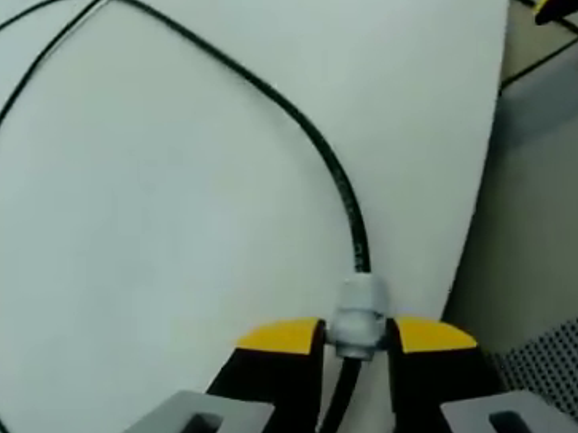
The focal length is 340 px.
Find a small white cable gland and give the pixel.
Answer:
(360, 322)

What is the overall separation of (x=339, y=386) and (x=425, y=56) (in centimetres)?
22.4

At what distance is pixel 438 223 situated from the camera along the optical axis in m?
0.166

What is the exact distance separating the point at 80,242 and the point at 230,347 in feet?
0.335

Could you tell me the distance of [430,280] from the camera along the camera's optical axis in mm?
155

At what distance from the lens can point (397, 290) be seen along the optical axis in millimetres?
155

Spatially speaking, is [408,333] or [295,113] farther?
[295,113]

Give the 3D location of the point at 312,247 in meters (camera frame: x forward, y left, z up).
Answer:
(0.165, -0.011, -0.015)

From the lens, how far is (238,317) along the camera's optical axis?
0.153 metres

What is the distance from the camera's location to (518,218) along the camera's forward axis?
0.161 meters

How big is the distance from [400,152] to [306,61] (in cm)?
9.1

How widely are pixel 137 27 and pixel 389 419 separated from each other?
32.0 cm

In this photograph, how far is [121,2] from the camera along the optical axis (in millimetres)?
251

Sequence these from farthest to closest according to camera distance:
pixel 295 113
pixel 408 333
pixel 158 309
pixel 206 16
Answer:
pixel 206 16 → pixel 295 113 → pixel 158 309 → pixel 408 333

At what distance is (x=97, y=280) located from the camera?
0.159 metres

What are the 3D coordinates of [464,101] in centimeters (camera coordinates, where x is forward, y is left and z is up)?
(19.8, -11.9, 7.8)

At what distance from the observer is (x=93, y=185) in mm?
179

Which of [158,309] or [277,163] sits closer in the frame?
[158,309]
